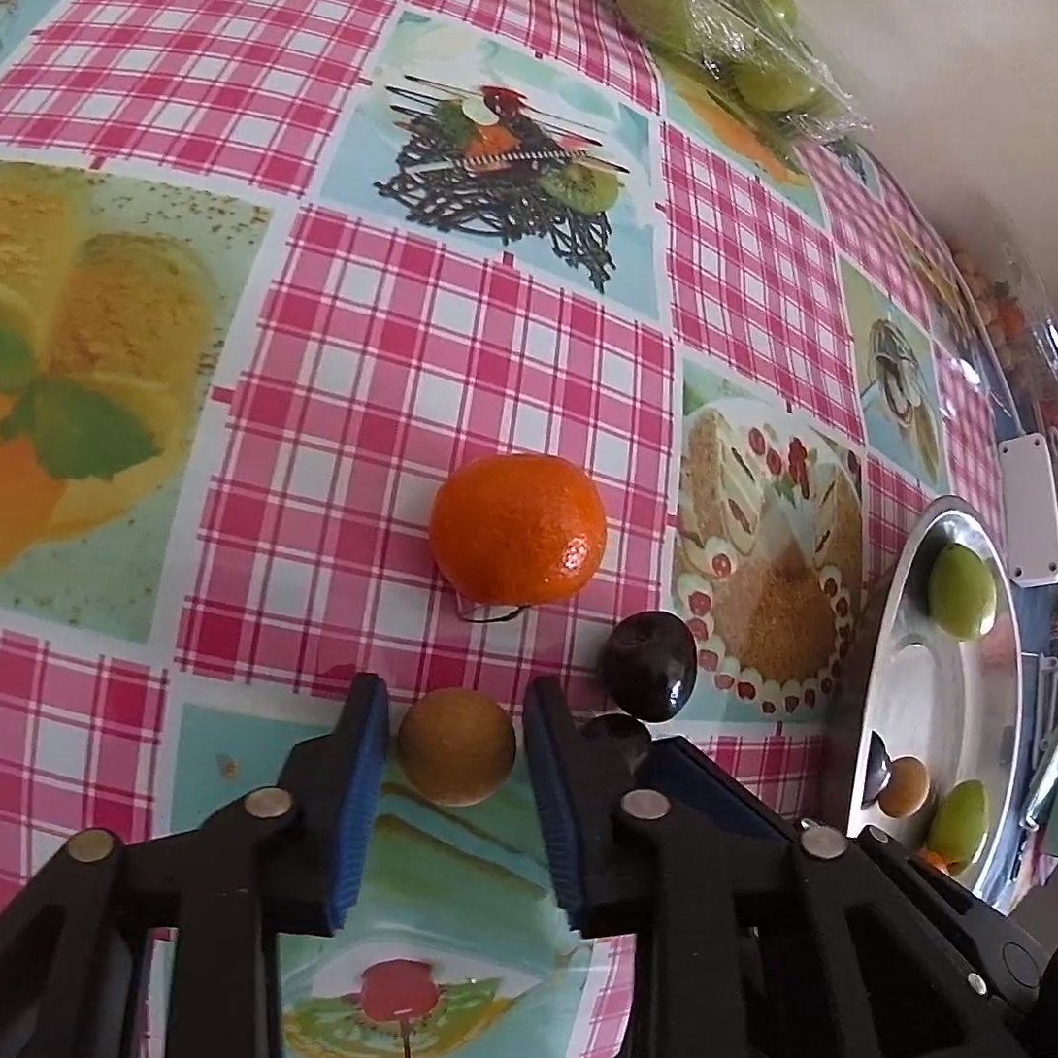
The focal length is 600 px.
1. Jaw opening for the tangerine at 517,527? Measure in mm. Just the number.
36
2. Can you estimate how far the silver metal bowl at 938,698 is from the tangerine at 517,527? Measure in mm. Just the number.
280
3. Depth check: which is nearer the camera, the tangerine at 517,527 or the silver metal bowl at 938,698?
tangerine
